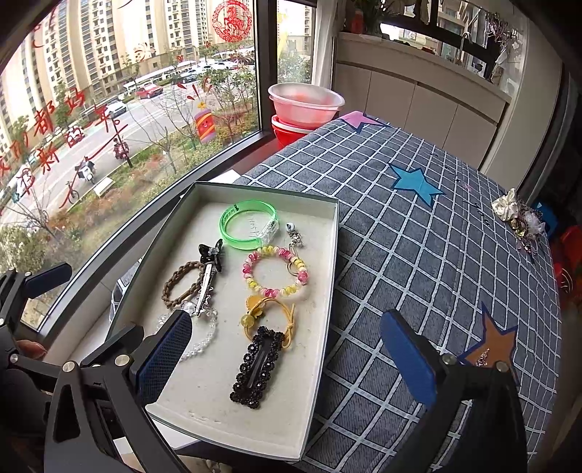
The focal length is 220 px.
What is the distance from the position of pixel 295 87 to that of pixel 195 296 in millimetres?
1297

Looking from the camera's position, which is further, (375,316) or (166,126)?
(166,126)

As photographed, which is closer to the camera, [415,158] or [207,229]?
[207,229]

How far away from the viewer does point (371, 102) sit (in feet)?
3.81

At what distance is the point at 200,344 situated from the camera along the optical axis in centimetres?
19.7

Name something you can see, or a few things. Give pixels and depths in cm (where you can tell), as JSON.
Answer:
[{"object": "pink-and-yellow bead bracelet", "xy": [275, 271]}, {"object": "shallow grey tray", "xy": [329, 291], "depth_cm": 21.0}, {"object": "green bangle", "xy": [249, 225]}, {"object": "yellow hair tie", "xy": [269, 315]}, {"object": "brown braided band", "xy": [182, 282]}, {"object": "black beaded barrette", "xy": [258, 368], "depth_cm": 18.2}]

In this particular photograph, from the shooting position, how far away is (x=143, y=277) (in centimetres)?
22.1

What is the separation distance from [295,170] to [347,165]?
0.10 metres

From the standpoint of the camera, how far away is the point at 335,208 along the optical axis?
0.29 m

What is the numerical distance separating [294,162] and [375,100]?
1242 mm

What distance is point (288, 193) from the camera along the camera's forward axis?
0.29m

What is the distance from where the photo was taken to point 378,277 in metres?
0.25

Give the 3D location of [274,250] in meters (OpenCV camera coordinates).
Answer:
(-0.013, 0.002, 0.259)

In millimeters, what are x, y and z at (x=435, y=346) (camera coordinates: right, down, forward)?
(173, 113, 196)

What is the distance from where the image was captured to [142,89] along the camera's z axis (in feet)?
1.80

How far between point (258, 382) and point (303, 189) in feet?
0.92

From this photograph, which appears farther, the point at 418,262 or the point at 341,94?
the point at 341,94

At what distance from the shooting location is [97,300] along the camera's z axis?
2.327 ft
